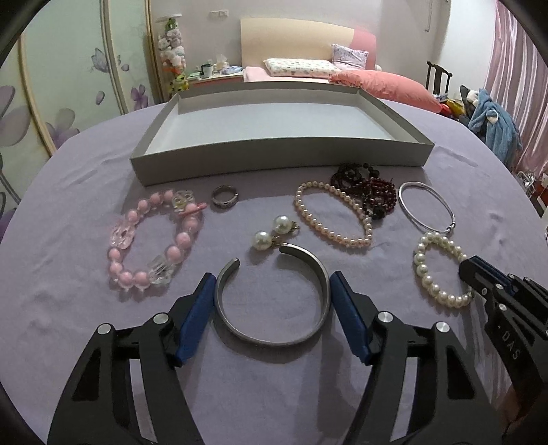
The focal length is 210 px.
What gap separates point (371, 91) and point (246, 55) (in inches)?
51.78

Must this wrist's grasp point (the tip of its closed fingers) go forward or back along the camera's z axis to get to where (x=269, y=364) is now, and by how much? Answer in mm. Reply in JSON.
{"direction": "back", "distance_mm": 38}

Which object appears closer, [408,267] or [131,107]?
[408,267]

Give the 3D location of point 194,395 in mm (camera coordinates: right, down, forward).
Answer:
(-42, 91, 78)

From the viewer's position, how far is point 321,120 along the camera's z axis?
261mm

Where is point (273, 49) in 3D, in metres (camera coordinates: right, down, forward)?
(-0.001, -1.653, 1.517)

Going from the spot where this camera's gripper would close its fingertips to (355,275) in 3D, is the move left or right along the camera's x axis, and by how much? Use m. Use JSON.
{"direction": "right", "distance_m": 0.053}

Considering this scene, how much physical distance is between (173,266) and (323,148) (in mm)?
152

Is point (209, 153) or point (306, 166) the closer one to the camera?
point (209, 153)

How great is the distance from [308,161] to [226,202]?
0.270 feet

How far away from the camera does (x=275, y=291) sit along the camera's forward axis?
0.119 meters

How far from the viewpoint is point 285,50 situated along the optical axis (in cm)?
153.9

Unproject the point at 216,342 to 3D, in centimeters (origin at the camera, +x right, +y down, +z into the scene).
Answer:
(-3.1, 6.5, 9.9)

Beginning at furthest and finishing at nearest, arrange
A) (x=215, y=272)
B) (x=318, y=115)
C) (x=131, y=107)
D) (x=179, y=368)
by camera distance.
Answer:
1. (x=131, y=107)
2. (x=318, y=115)
3. (x=215, y=272)
4. (x=179, y=368)

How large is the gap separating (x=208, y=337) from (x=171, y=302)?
0.032m

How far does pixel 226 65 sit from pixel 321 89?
1822mm

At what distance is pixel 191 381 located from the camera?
0.083 m

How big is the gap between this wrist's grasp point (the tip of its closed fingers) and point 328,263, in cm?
3.6

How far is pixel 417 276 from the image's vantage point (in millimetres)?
123

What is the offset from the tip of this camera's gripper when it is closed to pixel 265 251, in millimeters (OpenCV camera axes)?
(-5, -16, 6)

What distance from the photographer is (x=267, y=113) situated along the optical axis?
270 mm

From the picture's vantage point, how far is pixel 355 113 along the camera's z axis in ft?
0.952

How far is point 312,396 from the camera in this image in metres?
0.080

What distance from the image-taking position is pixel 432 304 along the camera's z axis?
0.108 metres

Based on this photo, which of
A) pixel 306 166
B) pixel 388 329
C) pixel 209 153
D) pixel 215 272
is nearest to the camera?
pixel 388 329

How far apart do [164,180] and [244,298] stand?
0.130 metres

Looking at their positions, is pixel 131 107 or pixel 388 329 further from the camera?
pixel 131 107
